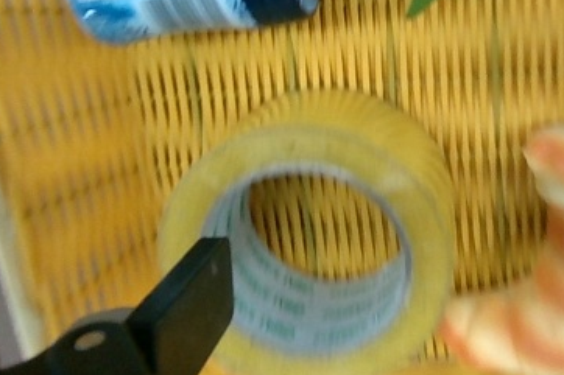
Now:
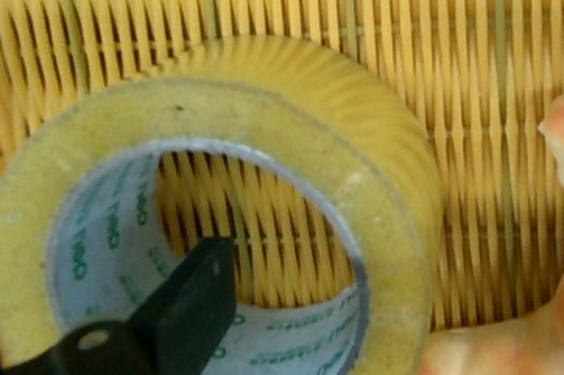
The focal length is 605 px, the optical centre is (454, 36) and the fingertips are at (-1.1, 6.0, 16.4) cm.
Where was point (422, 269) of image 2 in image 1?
[446, 249]
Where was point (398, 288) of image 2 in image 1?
[431, 262]
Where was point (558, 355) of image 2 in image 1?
[536, 306]
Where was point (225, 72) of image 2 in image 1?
[316, 120]
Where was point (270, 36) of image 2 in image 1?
[334, 88]
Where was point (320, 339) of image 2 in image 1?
[370, 299]
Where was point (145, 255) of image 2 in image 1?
[245, 243]
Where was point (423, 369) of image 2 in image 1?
[443, 319]
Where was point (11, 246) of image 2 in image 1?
[177, 235]
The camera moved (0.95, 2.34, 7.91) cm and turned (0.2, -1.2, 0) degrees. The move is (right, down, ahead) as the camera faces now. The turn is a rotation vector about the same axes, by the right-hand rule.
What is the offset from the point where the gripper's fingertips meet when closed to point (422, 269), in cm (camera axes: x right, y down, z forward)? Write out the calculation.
Match in image 1: (446, 249)
Lens distortion: small
With the camera's turn undone = (446, 249) rotated by (-0.2, 1.2, 0) degrees = (459, 251)
Parallax in x = 459 - 422 = 37 px
Pixels from centre = 459 - 454 = 5 px
Depth = (focal length * move right - pixels from centre * move ahead) / parallax = (605 * 0.95 - 5 * 7.91) / 37 = (574.75 - 39.55) / 37 = 535.2 / 37 = 14.5 cm
Right of the camera = (x - centre x) * depth / focal length = (422 - 454) * 14.5 / 605 = -0.8 cm
Down from the camera = (y - centre y) * depth / focal length = (269 - 36) * 14.5 / 605 = 5.6 cm
From the fingertips = (right, down, depth) - fingertips = (-0.8, 5.6, 14.5) - (-1.1, 6.0, 16.4) = (0.3, -0.4, -1.9) cm
Between the fingers? yes
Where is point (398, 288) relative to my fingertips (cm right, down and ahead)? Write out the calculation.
Match in image 1: (431, 262)
Lens distortion: small
With the camera's turn undone = (431, 262) rotated by (-0.2, 1.2, 0) degrees = (444, 264)
Parallax in x = 444 - 398 = 46 px
Pixels from centre = 444 - 454 = -10 px
Depth = (focal length * move right - pixels from centre * move ahead) / parallax = (605 * 0.95 - (-10) * 7.91) / 46 = (574.75 - (-79.1)) / 46 = 653.85 / 46 = 14.2 cm
Right of the camera = (x - centre x) * depth / focal length = (398 - 454) * 14.2 / 605 = -1.3 cm
Down from the camera = (y - centre y) * depth / focal length = (288 - 36) * 14.2 / 605 = 5.9 cm
From the fingertips = (right, down, depth) - fingertips = (-1.3, 5.9, 14.2) - (-1.1, 6.0, 16.4) = (-0.2, -0.1, -2.2) cm
Between the fingers? yes
